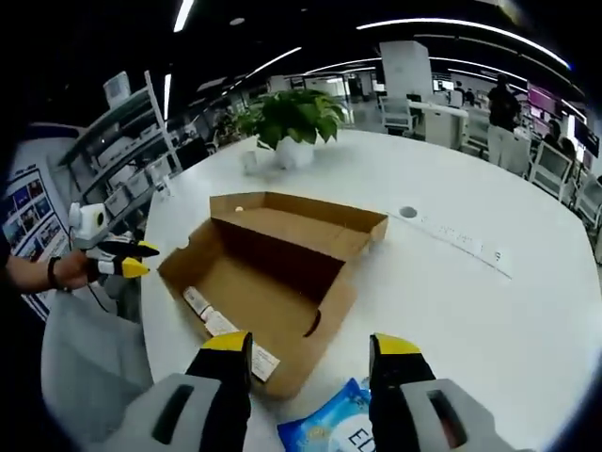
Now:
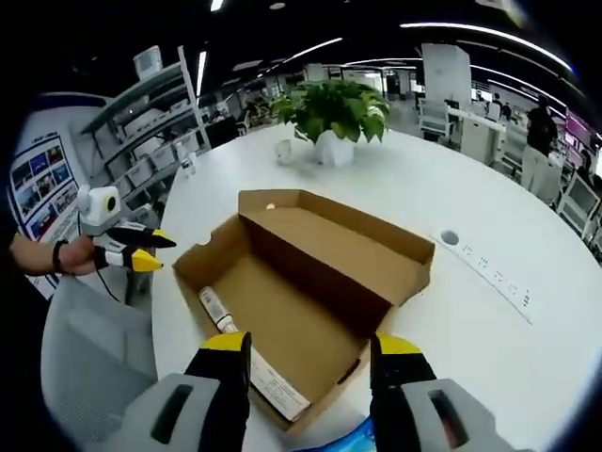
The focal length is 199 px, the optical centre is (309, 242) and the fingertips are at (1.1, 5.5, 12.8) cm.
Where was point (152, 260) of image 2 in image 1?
[140, 266]
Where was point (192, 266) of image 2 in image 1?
[174, 268]
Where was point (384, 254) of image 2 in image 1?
[341, 232]
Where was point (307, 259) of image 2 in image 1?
[272, 242]
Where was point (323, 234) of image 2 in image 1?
[286, 223]
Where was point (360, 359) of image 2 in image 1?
[321, 310]
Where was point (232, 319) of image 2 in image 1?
[213, 308]
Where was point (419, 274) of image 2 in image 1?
[368, 239]
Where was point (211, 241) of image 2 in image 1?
[189, 244]
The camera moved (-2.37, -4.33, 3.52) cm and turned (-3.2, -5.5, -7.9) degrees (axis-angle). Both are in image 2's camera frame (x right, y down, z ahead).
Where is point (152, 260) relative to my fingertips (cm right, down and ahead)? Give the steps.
Same point in image 1: (140, 266)
Lens distortion: too large to triangulate
Depth ~ 21.8 cm
Right of the camera ~ -22.3 cm
Down from the camera ~ 2.5 cm
Offset = (right, down, depth) - fingertips = (-22.3, 2.5, 21.8) - (1.1, 5.5, 12.8) = (-23.4, -3.0, 9.0) cm
Between the fingers? no
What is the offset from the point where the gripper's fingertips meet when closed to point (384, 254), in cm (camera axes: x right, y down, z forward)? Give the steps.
Same point in image 1: (341, 232)
Lens distortion: small
Corrected for the turn = (341, 232) rotated by (3.2, 5.5, 7.9) degrees = (363, 226)
Disparity in y = 226 - 254 = -28 px
Pixels from centre = 226 - 242 = -16 px
Depth = (focal length * move down - pixels from centre * move ahead) / disparity = (199 * (-4.33) - (-16) * 3.52) / (-28) = (-861.67 - (-56.32)) / (-28) = -805.35 / (-28) = 28.8 cm
Right of the camera ~ 11.3 cm
Down from the camera ~ 1.9 cm
Offset = (right, down, depth) - fingertips = (11.3, 1.9, 28.8) - (1.1, 5.5, 12.8) = (10.2, -3.6, 16.0) cm
Between the fingers? no
